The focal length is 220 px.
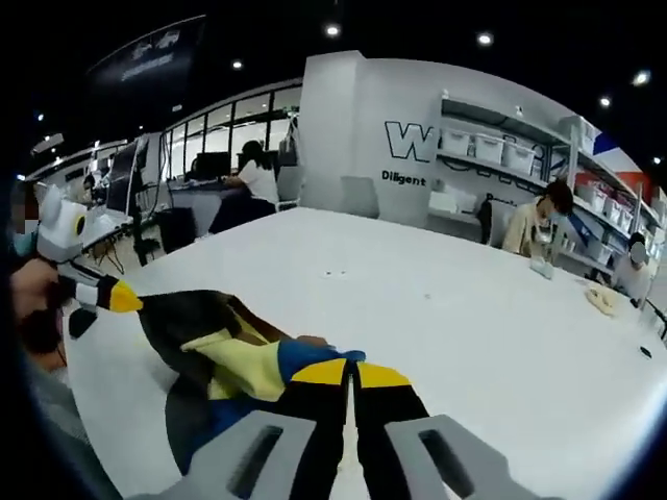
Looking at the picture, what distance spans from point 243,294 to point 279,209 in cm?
159.3

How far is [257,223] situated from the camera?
0.823 m

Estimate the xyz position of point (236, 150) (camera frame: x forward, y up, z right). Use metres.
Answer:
(3.335, 2.056, -2.032)

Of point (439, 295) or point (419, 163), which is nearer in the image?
point (439, 295)

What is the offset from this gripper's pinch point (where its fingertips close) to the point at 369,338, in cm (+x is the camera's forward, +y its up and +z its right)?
(20.1, -6.5, 2.6)

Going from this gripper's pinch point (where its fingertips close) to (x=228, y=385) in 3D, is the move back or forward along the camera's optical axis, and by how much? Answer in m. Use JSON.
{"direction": "forward", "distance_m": 0.051}

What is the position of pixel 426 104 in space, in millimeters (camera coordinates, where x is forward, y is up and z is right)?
(1919, 1792, 924)

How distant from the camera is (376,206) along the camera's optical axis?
2117 mm

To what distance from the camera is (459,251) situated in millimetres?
743

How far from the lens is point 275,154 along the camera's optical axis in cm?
236.6

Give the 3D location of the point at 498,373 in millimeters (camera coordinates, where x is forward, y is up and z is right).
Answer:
(251, -177, 241)

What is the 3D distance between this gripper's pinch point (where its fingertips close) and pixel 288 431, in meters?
0.082

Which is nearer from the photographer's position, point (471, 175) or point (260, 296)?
point (260, 296)

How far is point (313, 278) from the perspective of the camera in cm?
47.8

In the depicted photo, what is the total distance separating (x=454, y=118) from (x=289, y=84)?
8.206ft

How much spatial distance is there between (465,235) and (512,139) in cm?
138.3

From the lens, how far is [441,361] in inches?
11.17

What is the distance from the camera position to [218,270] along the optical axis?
1.523 feet

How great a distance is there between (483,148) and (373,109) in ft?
4.423

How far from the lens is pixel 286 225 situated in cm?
81.7

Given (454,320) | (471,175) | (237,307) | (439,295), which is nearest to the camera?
(237,307)

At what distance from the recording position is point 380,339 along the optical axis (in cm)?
32.7

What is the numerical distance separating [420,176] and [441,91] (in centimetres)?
112.7

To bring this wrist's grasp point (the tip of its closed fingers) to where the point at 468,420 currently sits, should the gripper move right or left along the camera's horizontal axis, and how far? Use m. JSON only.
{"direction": "right", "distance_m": 0.141}

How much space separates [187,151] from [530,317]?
5.975 meters

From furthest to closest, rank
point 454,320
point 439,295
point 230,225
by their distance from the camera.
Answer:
point 230,225 → point 439,295 → point 454,320
